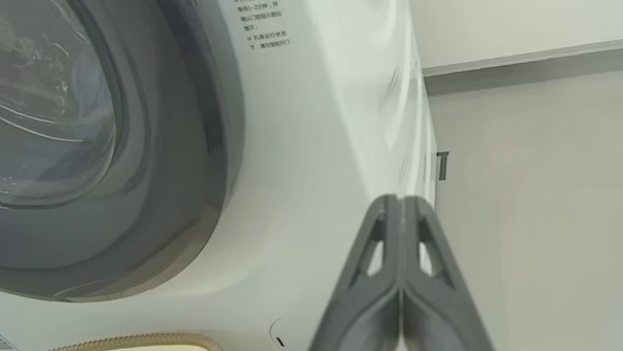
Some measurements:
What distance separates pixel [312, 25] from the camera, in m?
About 0.316 meters
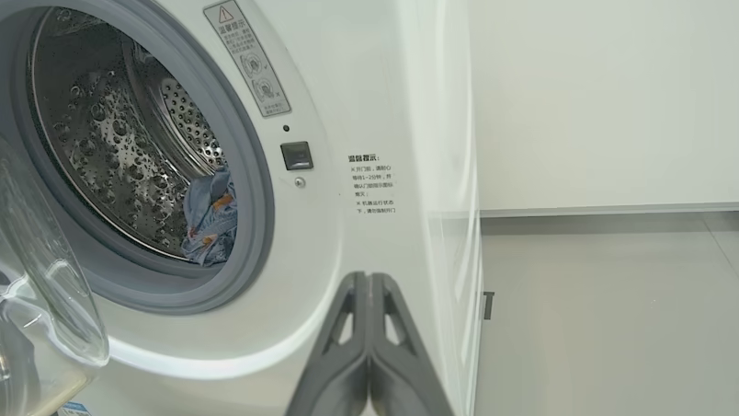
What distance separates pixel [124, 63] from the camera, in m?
About 0.680 meters
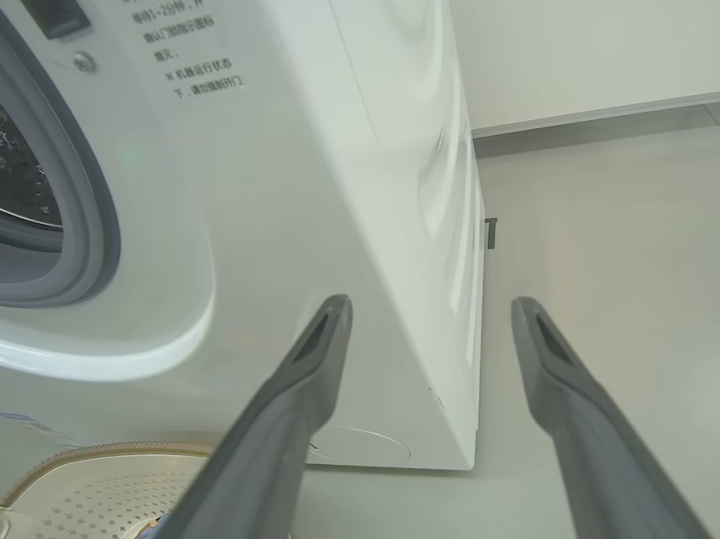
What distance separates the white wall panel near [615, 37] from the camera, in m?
About 0.583 meters
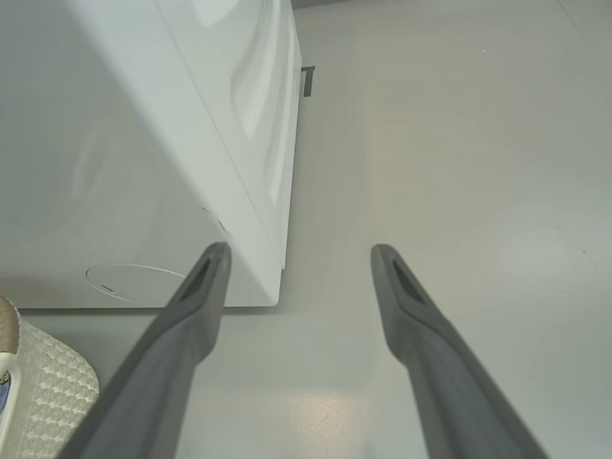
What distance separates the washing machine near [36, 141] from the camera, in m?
About 0.159 meters
